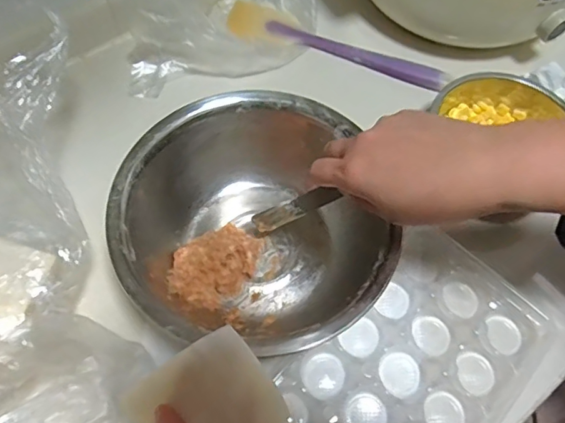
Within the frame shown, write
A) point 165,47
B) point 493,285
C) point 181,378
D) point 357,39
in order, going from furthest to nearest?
1. point 357,39
2. point 165,47
3. point 493,285
4. point 181,378

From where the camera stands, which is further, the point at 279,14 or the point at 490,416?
the point at 279,14

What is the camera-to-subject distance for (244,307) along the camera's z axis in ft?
1.37

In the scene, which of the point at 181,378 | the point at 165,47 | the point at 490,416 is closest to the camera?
the point at 181,378

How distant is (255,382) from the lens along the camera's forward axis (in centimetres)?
30.2

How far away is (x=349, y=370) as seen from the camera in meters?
0.39

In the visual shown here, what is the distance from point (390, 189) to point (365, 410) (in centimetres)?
19.3

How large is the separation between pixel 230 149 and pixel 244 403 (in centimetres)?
22.5

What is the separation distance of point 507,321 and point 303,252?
18.3cm

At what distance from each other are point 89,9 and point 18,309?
32.1 cm

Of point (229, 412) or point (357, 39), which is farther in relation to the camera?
point (357, 39)

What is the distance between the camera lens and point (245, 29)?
21.89 inches

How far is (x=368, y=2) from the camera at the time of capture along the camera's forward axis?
1.855 ft

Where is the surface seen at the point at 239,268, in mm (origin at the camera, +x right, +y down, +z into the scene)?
(-37, 48, 416)

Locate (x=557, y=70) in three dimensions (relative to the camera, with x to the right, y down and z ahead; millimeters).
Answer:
(272, -139, 479)

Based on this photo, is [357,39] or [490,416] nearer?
[490,416]

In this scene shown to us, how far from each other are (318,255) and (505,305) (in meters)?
0.16

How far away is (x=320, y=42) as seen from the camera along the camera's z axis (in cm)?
55.1

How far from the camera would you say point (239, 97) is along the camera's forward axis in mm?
410

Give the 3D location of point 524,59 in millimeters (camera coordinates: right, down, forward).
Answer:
(279, -176, 559)

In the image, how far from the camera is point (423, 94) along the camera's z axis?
0.54 meters

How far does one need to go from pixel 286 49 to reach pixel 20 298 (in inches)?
14.42

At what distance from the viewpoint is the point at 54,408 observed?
373 mm
